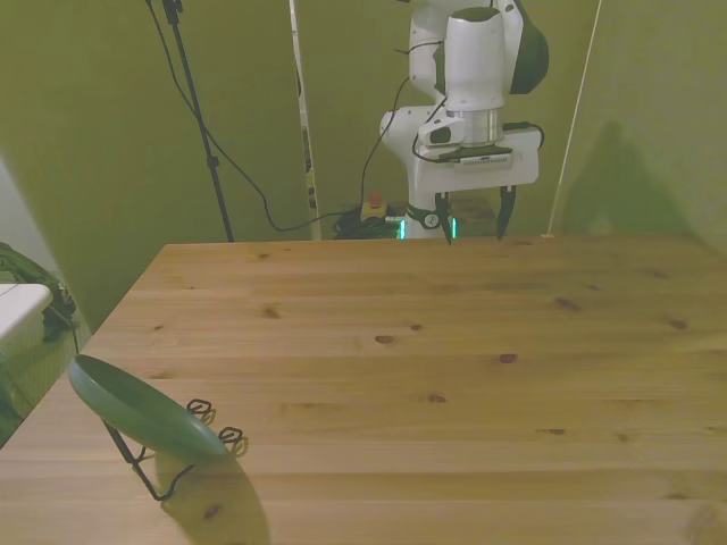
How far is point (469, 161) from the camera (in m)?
0.692
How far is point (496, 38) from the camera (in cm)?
59.4
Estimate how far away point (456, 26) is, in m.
0.602
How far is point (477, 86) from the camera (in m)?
0.617
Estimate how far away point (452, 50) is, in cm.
61.2
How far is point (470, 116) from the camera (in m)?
0.636
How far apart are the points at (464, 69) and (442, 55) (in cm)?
7.3
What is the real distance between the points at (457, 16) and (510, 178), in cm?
24.7
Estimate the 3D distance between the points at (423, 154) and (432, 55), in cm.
16.3
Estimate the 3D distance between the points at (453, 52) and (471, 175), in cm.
18.1
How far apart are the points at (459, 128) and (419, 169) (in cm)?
8.5
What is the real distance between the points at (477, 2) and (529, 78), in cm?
20.6
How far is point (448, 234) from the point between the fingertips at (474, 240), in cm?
5.2
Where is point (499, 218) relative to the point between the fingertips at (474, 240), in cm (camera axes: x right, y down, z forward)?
3.6, -3.5, -2.5
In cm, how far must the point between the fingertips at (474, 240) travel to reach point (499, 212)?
6.3
